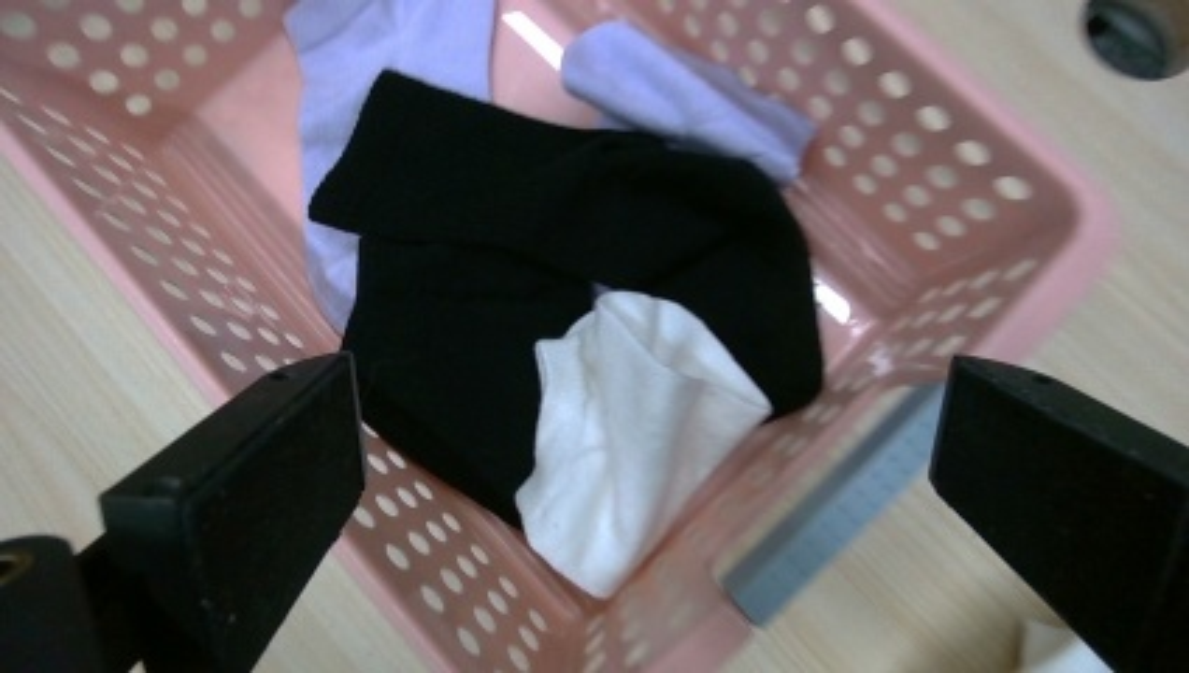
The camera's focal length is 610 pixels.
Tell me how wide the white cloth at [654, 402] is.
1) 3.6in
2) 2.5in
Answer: 1
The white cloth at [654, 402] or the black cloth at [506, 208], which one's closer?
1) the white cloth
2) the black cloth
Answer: 1
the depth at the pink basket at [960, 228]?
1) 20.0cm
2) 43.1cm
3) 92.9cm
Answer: 1
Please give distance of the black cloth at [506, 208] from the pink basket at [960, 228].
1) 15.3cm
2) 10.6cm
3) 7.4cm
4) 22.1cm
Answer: 1
